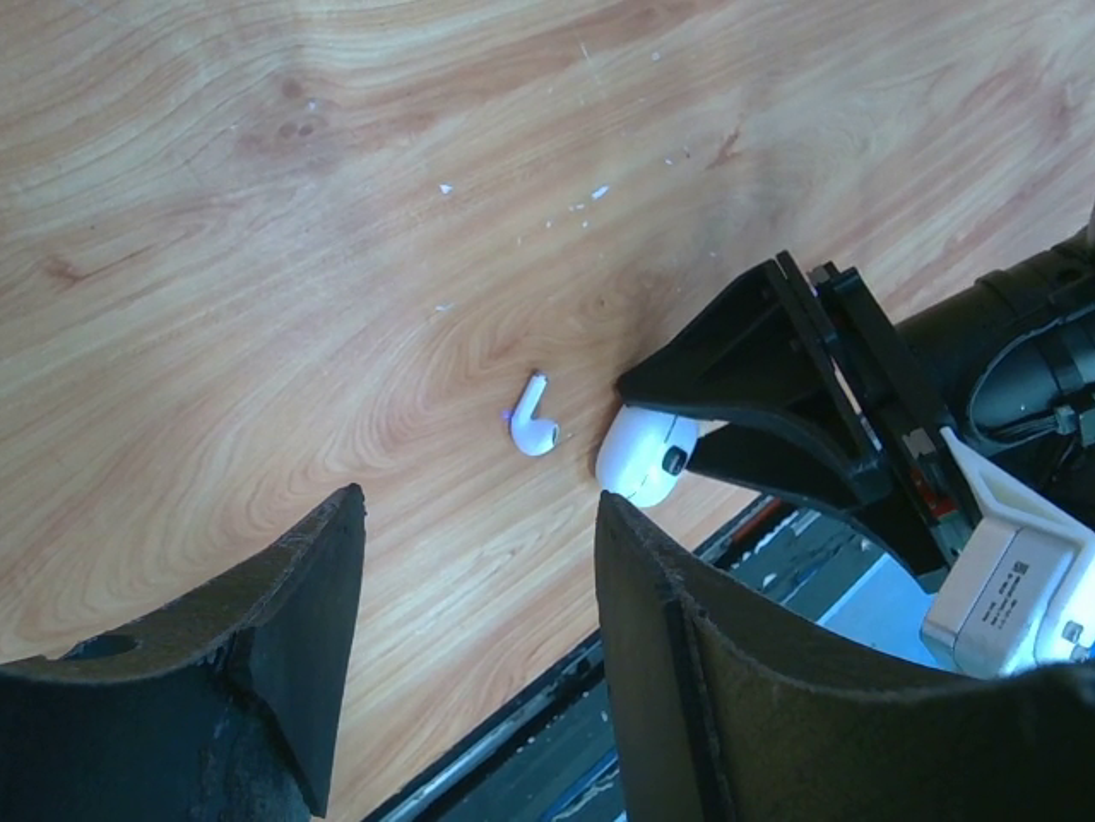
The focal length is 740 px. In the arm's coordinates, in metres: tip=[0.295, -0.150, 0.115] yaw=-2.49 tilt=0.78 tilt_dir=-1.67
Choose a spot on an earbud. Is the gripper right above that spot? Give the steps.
Earbud: at (534, 432)
Where the gripper would land: (286, 374)
Error right in the picture ≈ 0.095 m
Error up in the picture ≈ -0.037 m
Picture right, in the arm's axes = (cos(yaw), sin(yaw)) = (cos(-2.49), sin(-2.49)) = (-0.795, -0.606)
Picture up, in the arm's axes = (-sin(yaw), cos(yaw)) = (0.606, -0.795)
Move = error right * picture right + error up * picture up = 0.095 * (-0.795, -0.606) + (-0.037) * (0.606, -0.795) = (-0.098, -0.028) m
Goal = tip + move = (0.295, -0.150) + (-0.098, -0.028) = (0.197, -0.178) m
Length of the move = sqrt((-0.098)^2 + (-0.028)^2) = 0.102 m
Lined up (within 0.02 m)? 0.102 >= 0.02, so no
